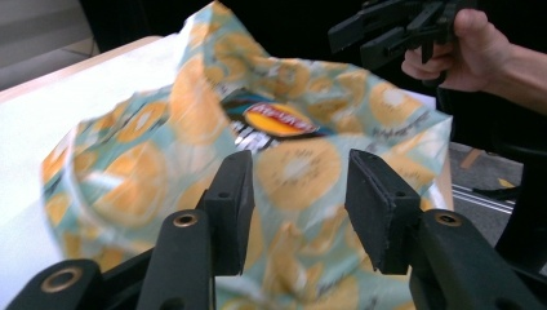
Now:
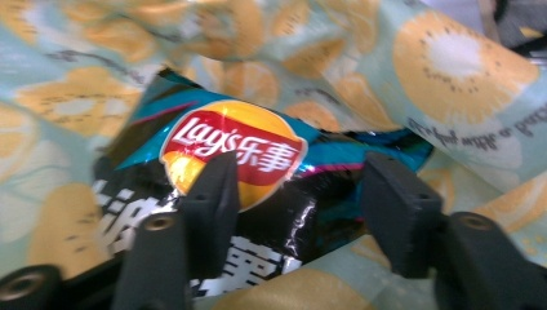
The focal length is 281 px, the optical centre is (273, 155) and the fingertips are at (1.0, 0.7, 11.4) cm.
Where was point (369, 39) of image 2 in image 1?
[360, 97]
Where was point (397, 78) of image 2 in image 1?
[370, 109]
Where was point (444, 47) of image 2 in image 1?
[390, 94]
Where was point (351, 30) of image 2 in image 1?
[352, 96]
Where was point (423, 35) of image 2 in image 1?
[383, 90]
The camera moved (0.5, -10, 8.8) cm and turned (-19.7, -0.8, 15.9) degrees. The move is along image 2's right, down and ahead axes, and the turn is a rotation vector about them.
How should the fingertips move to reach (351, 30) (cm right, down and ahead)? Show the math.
Same point in image 1: (352, 96)
Lens distortion: small
With the camera's turn undone = (352, 96) rotated by (19.7, 0.8, -15.9) degrees = (332, -42)
Parallax in y = -42 - 30 = -72 px
Pixels from centre = -42 - 155 = -197 px
Depth = (focal length × move down - pixels from centre × move ahead) / parallax = (281 × (-10) - (-197) × 8.8) / (-72) = (-2810 - (-1733.6)) / (-72) = -1076.4 / (-72) = 15.0 cm
Right of the camera = (x - centre x) × depth / focal length = (351 - 273) × 15.0 / 281 = 4.2 cm
Down from the camera = (y - centre y) × depth / focal length = (30 - 155) × 15.0 / 281 = -6.7 cm
From the fingertips = (right, down, depth) - fingertips = (4.2, -6.7, 15.0) - (1.0, 0.7, 11.4) = (3.2, -7.4, 3.6) cm
Between the fingers? no
